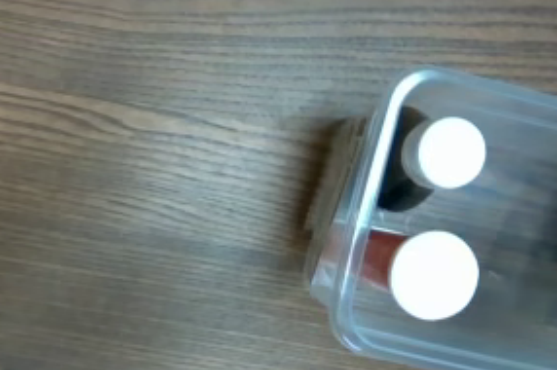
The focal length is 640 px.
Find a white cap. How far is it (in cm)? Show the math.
Location: (433, 275)
Endpoints: (390, 276), (478, 276)
Apparent size = 478 - 390 = 88 px
Real size ≈ 3.4 cm
Distance = focal length · real size / apparent size = 640 · 3.4 / 88 = 24.7 cm
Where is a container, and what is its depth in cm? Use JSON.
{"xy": [528, 215], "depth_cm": 39.0}
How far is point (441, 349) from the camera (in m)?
0.323
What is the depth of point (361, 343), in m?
0.311
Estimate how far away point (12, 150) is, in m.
0.359
